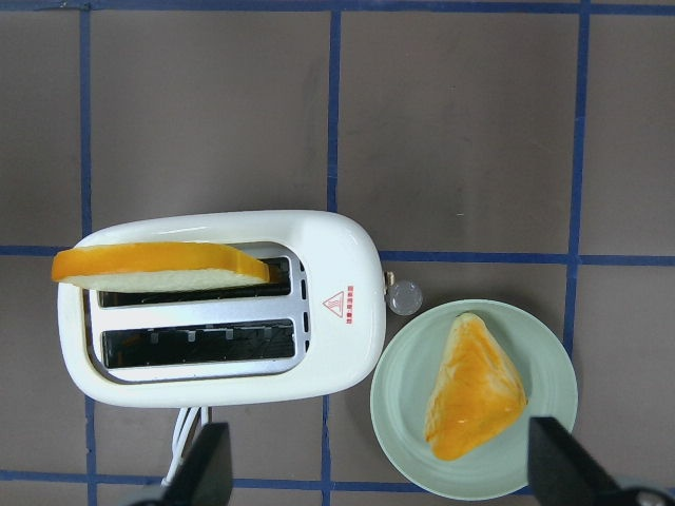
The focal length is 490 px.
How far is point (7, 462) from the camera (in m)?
0.51
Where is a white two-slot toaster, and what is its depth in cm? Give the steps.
Pixel: (301, 336)
Edges: (59, 321), (383, 297)
Size in pixels = sqrt((383 - 59)^2 + (321 - 297)^2) = 325 px
Physical size: about 21.9 cm
Depth = focal length * physical size / size in pixels = 490 * 21.9 / 325 = 33.0 cm
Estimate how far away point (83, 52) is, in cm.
47.4
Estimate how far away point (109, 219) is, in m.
0.49
